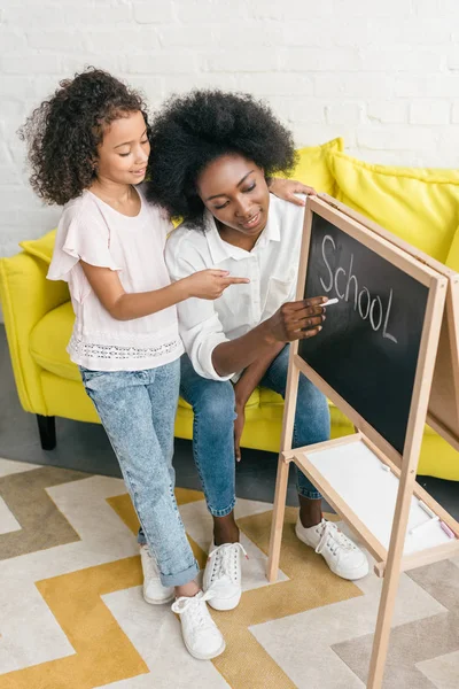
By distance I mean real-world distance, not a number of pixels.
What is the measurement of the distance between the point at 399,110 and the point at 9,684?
1.94m

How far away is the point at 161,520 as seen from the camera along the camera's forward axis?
1762 mm

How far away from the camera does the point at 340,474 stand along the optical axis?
1709 mm

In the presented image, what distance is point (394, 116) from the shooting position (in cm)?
258

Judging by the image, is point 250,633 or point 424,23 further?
point 424,23

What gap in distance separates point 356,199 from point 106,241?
975 millimetres

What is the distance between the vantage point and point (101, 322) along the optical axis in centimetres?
165

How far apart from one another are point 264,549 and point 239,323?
0.56m

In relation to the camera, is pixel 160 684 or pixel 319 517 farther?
pixel 319 517

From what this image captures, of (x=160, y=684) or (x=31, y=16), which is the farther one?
(x=31, y=16)

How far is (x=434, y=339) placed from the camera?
1.23 m

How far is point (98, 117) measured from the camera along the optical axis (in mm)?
1534

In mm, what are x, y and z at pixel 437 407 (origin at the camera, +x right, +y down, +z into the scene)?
(358, 107, 1410)

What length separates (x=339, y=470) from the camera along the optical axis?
1723 mm

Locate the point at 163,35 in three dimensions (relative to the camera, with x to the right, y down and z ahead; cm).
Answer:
(-22, -102, 271)

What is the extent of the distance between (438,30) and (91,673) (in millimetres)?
1978

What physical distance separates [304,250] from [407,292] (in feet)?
1.15

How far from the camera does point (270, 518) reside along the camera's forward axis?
7.04 feet

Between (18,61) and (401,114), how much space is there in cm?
136

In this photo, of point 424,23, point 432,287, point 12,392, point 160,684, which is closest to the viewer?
point 432,287

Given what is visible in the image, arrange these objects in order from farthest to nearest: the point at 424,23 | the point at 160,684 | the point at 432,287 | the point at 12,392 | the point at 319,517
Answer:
1. the point at 12,392
2. the point at 424,23
3. the point at 319,517
4. the point at 160,684
5. the point at 432,287

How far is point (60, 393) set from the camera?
7.72 feet

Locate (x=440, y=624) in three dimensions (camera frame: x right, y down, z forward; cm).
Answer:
(46, 61, 178)
